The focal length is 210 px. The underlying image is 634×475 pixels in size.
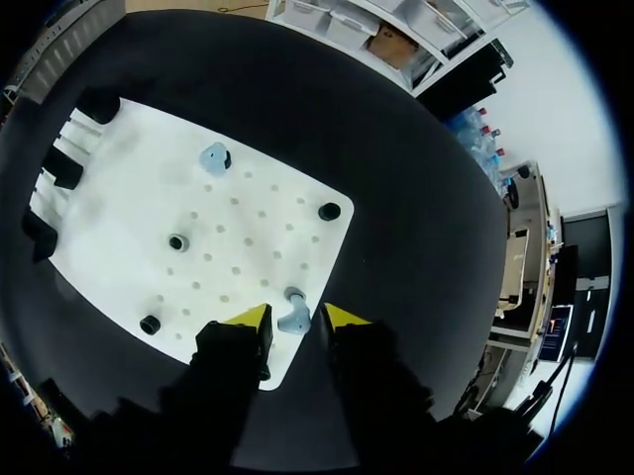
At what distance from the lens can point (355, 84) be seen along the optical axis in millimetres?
180

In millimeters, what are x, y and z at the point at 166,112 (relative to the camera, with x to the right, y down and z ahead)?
(-112, -97, 123)

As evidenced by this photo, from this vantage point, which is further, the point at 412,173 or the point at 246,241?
the point at 412,173

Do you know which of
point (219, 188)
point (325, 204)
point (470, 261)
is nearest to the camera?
point (219, 188)

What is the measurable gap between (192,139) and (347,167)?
12.2cm

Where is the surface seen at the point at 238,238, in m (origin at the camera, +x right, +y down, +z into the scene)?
(-0.041, 0.005, 0.127)

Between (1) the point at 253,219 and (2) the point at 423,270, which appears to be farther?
(2) the point at 423,270

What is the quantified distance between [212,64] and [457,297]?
0.37 metres

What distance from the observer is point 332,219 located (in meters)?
0.14

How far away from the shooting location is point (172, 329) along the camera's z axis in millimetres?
107

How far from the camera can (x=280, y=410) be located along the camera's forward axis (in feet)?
0.42

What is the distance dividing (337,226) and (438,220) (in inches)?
5.09

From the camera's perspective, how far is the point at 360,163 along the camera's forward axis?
16.8 centimetres

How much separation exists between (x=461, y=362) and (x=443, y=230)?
221mm

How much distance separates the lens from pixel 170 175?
116 millimetres

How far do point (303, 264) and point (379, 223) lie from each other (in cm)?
7.6

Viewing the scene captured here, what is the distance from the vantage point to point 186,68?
12.9 cm

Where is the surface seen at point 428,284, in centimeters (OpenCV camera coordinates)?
(12.6, 5.5, 18.2)

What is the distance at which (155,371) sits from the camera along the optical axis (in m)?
0.10

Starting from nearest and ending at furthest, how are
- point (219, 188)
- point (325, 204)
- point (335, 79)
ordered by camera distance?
point (219, 188), point (325, 204), point (335, 79)

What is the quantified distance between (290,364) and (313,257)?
0.277ft

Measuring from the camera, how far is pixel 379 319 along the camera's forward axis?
0.16m
